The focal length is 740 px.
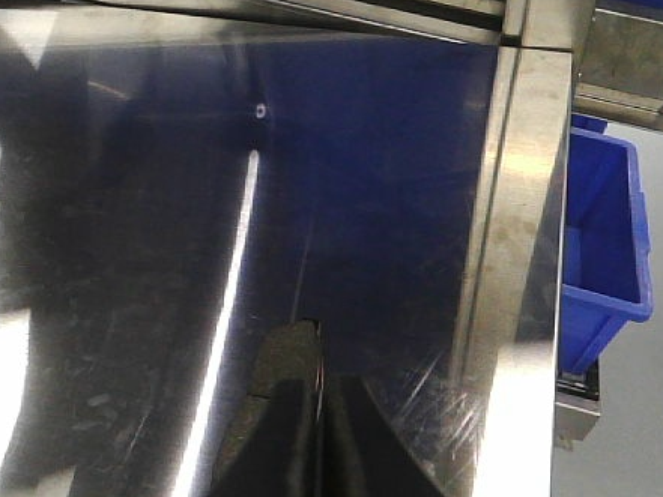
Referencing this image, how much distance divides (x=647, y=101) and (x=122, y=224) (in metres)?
0.481

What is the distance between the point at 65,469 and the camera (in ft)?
1.102

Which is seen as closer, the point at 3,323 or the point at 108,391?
the point at 108,391

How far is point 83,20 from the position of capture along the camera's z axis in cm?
63.3

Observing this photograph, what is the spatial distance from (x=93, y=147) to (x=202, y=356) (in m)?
0.203

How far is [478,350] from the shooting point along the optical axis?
0.379 metres

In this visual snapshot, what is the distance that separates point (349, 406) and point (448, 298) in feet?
1.005

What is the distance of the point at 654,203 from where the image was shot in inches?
60.79

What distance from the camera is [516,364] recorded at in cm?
37.2

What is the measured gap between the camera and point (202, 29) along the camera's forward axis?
619 millimetres

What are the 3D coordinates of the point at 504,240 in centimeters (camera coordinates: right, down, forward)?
(10.1, -0.4, 43.5)

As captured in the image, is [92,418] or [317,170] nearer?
[92,418]

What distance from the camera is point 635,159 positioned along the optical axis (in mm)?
1183

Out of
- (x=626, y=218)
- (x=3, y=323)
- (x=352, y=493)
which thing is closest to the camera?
(x=352, y=493)

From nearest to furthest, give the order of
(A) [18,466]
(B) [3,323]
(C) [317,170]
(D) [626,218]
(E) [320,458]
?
1. (E) [320,458]
2. (A) [18,466]
3. (B) [3,323]
4. (C) [317,170]
5. (D) [626,218]

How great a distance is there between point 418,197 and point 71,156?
0.770 feet

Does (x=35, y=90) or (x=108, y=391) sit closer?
(x=108, y=391)

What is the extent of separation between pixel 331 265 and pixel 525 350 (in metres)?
0.116

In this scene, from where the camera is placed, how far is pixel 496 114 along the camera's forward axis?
0.523m

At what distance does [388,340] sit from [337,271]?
0.056 metres

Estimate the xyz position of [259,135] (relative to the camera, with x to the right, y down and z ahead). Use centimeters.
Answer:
(-5.0, -7.9, 51.5)

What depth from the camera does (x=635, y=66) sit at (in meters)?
0.630

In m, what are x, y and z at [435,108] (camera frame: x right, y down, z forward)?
(0.074, -0.100, 0.532)
